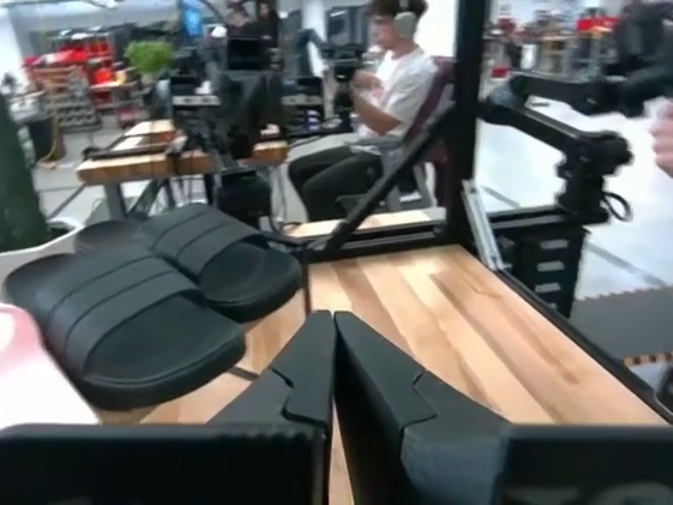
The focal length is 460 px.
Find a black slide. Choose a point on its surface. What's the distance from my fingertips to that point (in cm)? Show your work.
Where the fingertips would meet: at (340, 335), depth ≈ 11.0 cm
Black slide: at (140, 342), depth ≈ 27.7 cm
Ahead = object depth - fingertip depth = 27.7 - 11.0 = 16.7 cm
Right of the fingertips ≈ -10.6 cm
Down from the fingertips ≈ 3.4 cm
Total distance = √(ahead² + right² + down²) = √(16.7² + (-10.6)² + 3.4²) = 20.1 cm
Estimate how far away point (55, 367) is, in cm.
27.5
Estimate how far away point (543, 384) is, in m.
0.47
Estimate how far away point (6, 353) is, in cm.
27.7
